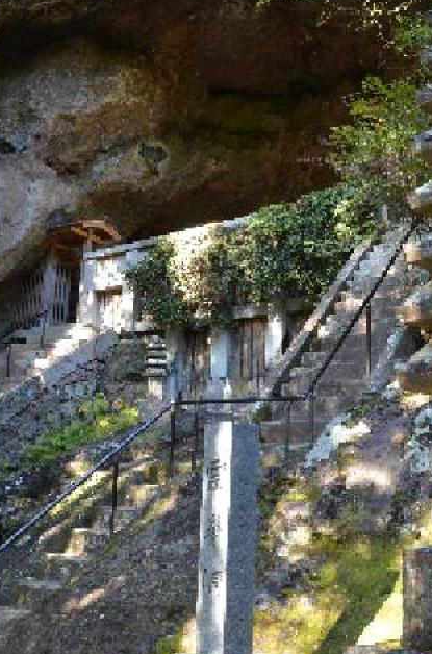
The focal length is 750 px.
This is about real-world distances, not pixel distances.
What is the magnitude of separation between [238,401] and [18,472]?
219 inches

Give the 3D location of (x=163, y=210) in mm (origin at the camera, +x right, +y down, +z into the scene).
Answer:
(-1692, -3795, 24397)

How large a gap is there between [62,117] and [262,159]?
671cm

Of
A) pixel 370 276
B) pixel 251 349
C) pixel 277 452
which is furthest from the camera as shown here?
pixel 251 349

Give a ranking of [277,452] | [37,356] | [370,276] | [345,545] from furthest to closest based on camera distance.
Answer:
[37,356] > [370,276] > [277,452] > [345,545]

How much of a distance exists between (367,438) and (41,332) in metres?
14.1

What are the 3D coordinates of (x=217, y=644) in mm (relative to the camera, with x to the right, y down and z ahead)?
(11, 2283, 5456)

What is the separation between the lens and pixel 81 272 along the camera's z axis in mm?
20539

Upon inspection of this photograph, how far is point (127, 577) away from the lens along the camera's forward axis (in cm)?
757

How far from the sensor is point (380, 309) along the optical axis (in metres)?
12.0

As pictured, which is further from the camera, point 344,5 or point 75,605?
point 344,5

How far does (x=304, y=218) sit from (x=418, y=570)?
37.9 feet

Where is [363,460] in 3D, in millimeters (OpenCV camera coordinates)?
(1494, 1350, 7513)

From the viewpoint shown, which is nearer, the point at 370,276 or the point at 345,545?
the point at 345,545

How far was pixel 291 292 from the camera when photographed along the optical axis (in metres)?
15.4

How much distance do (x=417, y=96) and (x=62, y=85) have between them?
1806 cm

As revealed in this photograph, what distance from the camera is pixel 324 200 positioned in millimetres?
15013

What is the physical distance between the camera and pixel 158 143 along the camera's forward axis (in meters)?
23.0

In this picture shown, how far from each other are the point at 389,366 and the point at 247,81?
16147 mm

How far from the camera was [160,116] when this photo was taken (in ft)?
74.6

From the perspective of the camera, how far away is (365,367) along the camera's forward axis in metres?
11.2

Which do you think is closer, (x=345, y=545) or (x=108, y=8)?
(x=345, y=545)

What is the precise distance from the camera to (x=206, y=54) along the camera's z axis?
22.8 meters
